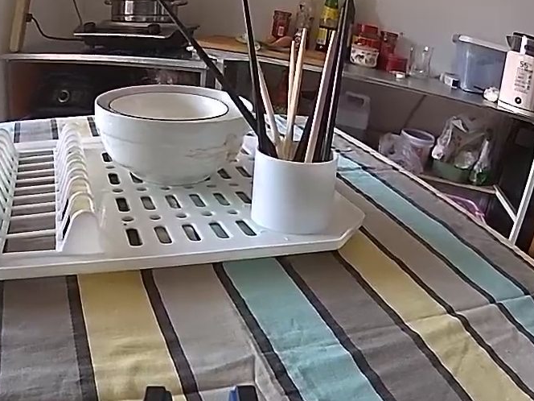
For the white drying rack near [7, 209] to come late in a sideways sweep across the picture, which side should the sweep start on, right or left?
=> Right.
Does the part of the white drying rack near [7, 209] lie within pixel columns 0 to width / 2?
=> Yes.
